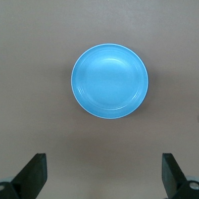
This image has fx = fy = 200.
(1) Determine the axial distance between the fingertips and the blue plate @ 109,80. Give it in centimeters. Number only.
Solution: 36.1
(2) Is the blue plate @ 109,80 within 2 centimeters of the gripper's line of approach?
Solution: no
